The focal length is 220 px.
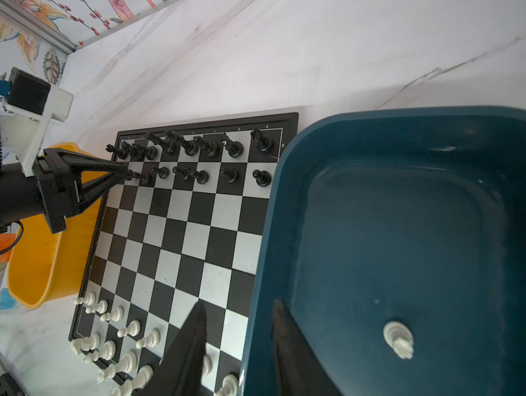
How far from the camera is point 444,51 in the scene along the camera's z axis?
210 mm

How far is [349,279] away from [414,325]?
0.05 metres

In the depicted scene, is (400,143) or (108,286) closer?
(400,143)

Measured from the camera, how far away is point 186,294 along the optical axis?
245 mm

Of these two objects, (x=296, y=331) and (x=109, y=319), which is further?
(x=109, y=319)

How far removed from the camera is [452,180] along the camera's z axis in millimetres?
189

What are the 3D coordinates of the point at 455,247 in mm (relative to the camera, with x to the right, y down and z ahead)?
(140, 33, 183)

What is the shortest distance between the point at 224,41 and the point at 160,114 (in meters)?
0.15

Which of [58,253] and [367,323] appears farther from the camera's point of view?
[58,253]

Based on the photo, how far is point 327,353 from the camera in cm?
20.2

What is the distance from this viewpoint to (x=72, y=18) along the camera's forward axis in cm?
49.9

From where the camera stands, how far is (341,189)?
0.715ft

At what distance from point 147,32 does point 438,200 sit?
0.54 meters

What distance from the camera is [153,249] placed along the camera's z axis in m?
0.28

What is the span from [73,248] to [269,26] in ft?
1.36

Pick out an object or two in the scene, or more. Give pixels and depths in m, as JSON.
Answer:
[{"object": "blue tray", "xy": [408, 223], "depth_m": 0.196}, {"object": "yellow tray", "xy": [31, 268], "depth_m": 0.363}]

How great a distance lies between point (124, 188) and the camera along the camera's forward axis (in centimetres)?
32.1

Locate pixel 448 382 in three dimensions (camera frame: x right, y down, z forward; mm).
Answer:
(125, 117, 174)
